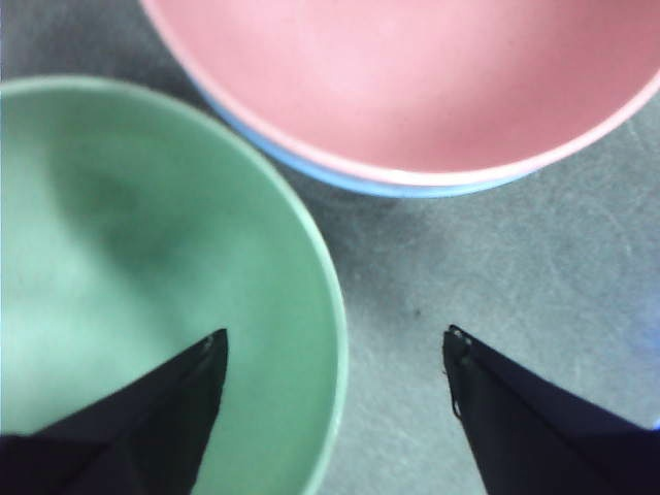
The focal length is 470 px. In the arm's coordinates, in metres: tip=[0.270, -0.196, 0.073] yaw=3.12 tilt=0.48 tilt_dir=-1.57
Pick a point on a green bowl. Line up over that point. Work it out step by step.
Green bowl: at (155, 234)
Where the gripper would land: (337, 342)
Error right in the image ≈ -0.073 m
Error up in the image ≈ 0.039 m
Image right, in the arm's axes = (cos(yaw), sin(yaw)) = (cos(3.12), sin(3.12)) = (-1.000, 0.022)
Image up, in the arm's axes = (-sin(yaw), cos(yaw)) = (-0.022, -1.000)
Move = error right · image right + error up · image up = -0.073 · (-1.000, 0.022) + 0.039 · (-0.022, -1.000) = (0.072, -0.041) m
New position = tip + move = (0.270, -0.196) + (0.072, -0.041) = (0.342, -0.237) m
Length of the move = √(0.072² + (-0.041)²) = 0.083 m
Lined up to begin with (within 0.02 m)? 0.083 ≥ 0.02, so no
